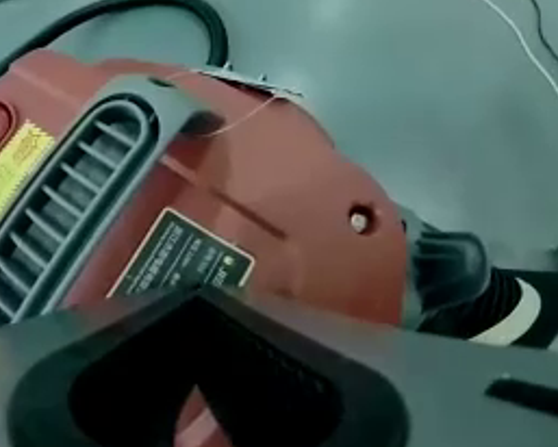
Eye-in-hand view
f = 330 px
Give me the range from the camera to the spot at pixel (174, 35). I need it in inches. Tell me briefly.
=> Approximately 24.5 inches.
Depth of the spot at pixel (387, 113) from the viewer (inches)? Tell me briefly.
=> Roughly 25.5 inches from the viewpoint.
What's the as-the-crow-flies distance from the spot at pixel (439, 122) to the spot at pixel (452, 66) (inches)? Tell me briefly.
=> Around 6.4 inches.
